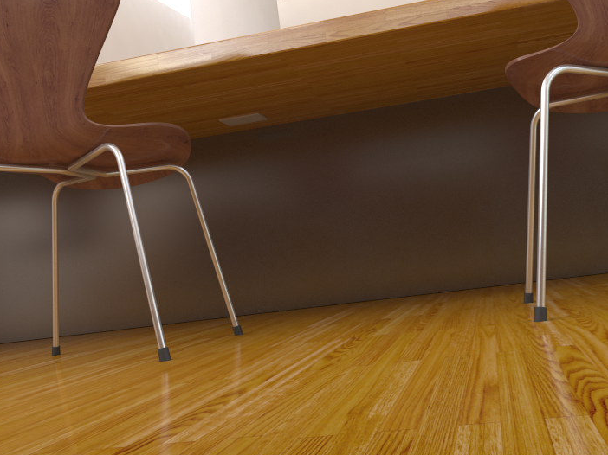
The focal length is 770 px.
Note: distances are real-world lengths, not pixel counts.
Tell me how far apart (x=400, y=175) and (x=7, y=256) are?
51.3 inches

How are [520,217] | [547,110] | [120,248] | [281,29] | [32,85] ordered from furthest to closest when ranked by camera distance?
1. [120,248]
2. [520,217]
3. [281,29]
4. [32,85]
5. [547,110]

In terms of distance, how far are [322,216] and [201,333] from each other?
0.66 m

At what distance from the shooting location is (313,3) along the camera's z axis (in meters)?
8.06

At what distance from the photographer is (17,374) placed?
1291 millimetres

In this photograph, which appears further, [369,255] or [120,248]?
[120,248]

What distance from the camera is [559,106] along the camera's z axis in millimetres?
1386

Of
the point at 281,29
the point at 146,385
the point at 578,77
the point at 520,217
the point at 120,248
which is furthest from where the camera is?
the point at 120,248

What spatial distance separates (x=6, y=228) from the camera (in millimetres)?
2522

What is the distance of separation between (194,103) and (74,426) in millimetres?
1324

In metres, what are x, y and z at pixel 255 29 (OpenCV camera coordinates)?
(-0.23, -0.93, 3.59)

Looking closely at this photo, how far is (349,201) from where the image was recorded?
2.26 m

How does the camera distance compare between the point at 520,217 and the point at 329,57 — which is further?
the point at 520,217

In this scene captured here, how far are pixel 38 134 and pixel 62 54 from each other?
14cm

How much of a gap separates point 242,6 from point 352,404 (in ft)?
10.5

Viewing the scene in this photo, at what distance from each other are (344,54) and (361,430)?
48.6 inches

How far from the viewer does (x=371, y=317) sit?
1.57 metres

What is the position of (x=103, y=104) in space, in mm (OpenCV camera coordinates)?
(-472, -291, 1813)

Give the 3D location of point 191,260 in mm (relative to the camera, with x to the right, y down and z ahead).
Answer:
(-344, 102, 2369)

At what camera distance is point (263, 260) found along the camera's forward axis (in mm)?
2315

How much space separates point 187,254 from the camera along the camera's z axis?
2.37 meters

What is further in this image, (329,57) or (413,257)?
(413,257)

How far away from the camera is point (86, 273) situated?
245cm
